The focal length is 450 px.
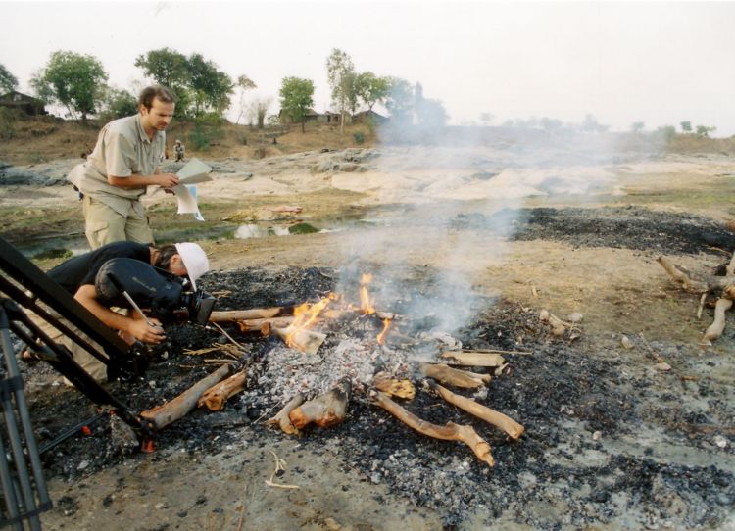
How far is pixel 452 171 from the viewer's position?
74.1 feet

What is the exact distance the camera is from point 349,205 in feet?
56.5

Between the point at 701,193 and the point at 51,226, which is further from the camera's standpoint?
the point at 701,193

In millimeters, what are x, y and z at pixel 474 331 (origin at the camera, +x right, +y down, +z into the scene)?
(1158, 714, 4895)

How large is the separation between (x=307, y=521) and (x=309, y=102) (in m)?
44.7

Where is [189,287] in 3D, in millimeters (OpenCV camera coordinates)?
(-1511, 187, 3854)

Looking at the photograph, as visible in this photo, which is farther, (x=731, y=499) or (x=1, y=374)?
(x=1, y=374)

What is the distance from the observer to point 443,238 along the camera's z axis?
9.83 m

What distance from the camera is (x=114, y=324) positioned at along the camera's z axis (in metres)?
3.41

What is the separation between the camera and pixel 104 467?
3029 millimetres

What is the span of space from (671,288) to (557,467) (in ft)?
15.0

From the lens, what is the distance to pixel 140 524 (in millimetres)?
2607

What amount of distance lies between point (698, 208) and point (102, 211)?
1493cm

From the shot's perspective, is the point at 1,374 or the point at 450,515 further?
the point at 1,374

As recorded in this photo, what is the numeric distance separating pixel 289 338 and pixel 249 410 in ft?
2.74

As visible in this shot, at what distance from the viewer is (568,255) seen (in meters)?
8.26

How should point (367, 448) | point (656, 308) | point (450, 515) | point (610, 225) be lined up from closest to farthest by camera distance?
1. point (450, 515)
2. point (367, 448)
3. point (656, 308)
4. point (610, 225)

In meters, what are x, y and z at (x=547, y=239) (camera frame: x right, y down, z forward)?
(3.79, -0.55, 9.55)

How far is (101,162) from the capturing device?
4.35 meters

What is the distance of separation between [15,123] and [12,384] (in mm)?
39568

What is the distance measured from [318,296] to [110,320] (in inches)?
103

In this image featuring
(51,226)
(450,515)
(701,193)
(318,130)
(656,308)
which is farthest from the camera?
(318,130)

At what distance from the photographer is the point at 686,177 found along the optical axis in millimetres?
22188
